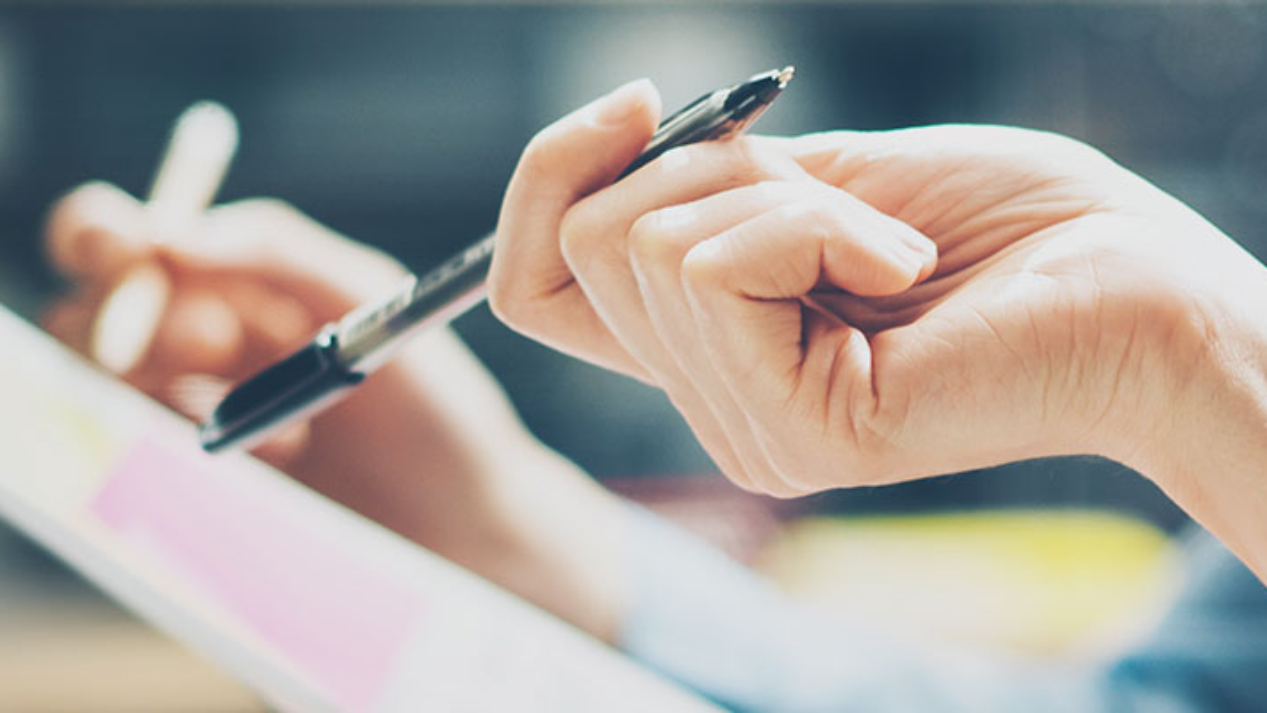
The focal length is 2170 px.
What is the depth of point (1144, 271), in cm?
33.5
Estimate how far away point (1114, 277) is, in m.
0.334
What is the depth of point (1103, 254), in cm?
33.8
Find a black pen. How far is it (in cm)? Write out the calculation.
Pixel: (433, 296)
Endpoints: (200, 441), (788, 70)
Size in pixels = √((788 − 200)² + (441 − 70)²) = 695 px
True size ≈ 13.5 cm
Depth = focal length × true size / size in pixels = 2170 × 13.5 / 695 = 42.2 cm
